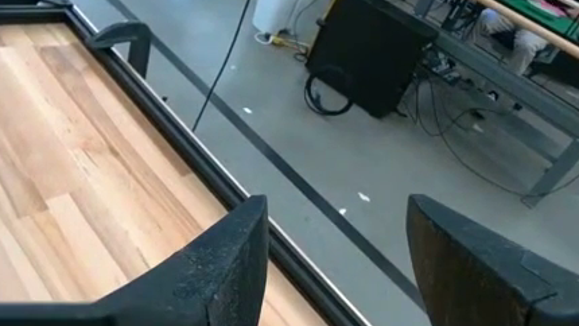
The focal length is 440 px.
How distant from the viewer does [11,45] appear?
0.584m

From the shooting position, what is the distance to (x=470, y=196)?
2324mm

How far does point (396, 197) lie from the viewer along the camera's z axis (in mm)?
2088

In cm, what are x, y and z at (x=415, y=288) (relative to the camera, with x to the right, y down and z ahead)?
(48.7, 48.4, 169.8)

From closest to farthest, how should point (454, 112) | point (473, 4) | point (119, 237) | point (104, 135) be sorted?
point (119, 237) < point (104, 135) < point (473, 4) < point (454, 112)

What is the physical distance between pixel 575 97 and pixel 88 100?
2.825 meters

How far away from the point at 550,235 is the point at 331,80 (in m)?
1.467

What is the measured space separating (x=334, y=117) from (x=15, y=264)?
2.148 metres

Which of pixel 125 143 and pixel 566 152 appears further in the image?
pixel 566 152

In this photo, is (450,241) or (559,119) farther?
(559,119)

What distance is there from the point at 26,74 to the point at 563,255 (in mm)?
2477

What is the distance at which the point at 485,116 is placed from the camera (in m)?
3.191

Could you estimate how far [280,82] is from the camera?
8.352ft

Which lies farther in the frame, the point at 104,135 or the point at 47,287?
the point at 104,135

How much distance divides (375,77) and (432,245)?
96.64 inches

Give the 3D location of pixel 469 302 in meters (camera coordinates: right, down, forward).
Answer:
(0.031, 0.024, 0.076)

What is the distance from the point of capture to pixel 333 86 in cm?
258.8

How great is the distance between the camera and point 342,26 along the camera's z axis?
2.413m

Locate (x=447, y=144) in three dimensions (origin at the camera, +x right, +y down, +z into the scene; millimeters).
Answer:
(981, -114, 2668)

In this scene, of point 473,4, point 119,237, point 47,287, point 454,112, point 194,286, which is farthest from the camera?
point 454,112

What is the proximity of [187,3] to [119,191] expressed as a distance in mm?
2741

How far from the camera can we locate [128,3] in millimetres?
2613

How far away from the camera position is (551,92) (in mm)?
2606
